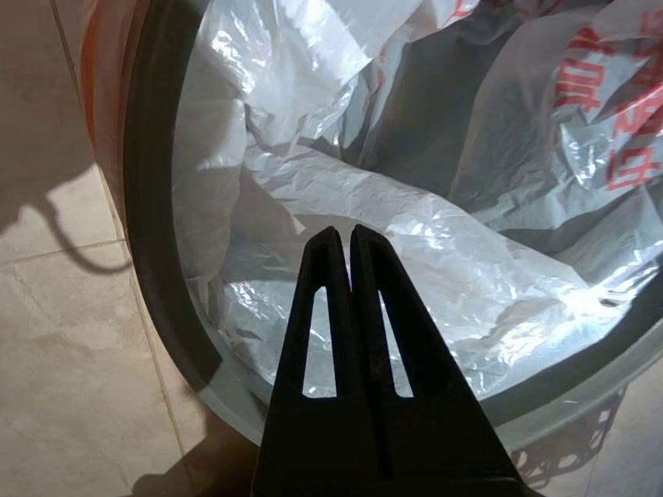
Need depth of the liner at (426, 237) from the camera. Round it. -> 0.22 metres or so.
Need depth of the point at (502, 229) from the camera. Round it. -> 0.25 metres or so.
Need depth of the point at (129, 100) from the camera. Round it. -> 0.11 metres or so.
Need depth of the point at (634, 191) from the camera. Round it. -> 0.23 metres or so.
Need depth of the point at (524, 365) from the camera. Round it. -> 0.22 metres or so.
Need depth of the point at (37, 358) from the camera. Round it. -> 0.44 metres or so.
